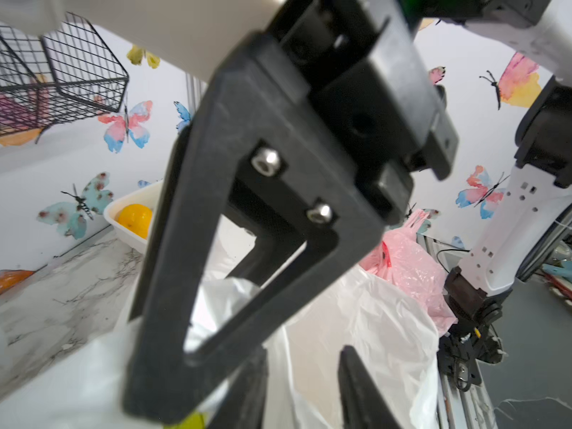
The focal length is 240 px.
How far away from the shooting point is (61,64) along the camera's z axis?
423mm

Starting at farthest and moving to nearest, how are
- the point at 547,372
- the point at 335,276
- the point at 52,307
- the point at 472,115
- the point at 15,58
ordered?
the point at 472,115, the point at 547,372, the point at 52,307, the point at 15,58, the point at 335,276

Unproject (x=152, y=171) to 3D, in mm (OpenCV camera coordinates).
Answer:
(-363, -109, 682)

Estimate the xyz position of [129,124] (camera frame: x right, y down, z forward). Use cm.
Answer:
(-36.4, -19.7, 58.8)

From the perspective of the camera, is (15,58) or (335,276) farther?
(15,58)

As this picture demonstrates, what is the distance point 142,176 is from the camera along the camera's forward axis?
25.95 inches

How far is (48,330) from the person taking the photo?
0.38 m

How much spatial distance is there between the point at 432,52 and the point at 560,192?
41.0cm

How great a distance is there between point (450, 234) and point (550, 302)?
27.7cm

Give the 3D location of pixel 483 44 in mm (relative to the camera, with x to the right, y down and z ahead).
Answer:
(415, -334, 486)

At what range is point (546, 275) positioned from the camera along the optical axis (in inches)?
25.48

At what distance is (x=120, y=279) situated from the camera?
46.6cm

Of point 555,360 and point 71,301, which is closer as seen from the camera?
point 71,301

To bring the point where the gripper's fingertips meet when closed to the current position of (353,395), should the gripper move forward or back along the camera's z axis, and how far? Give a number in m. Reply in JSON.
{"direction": "back", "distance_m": 0.024}

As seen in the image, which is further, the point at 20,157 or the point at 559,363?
the point at 559,363

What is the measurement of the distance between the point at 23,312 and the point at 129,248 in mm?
170

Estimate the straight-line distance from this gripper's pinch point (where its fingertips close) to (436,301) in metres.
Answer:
0.40

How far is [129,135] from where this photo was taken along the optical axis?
59.6cm

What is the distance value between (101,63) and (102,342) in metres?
0.59

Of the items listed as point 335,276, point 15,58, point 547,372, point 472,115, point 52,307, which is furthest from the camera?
point 472,115

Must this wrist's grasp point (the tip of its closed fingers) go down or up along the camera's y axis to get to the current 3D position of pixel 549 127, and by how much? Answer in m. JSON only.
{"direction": "up", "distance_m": 0.142}

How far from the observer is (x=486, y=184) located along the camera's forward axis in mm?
607

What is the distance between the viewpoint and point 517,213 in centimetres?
30.1

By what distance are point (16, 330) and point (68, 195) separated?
0.780 feet

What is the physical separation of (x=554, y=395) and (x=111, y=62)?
1.02m

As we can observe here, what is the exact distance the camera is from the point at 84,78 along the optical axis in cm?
46.0

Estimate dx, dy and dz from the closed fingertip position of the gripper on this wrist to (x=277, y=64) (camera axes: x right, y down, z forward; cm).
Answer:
(-0.7, -8.3, -4.0)
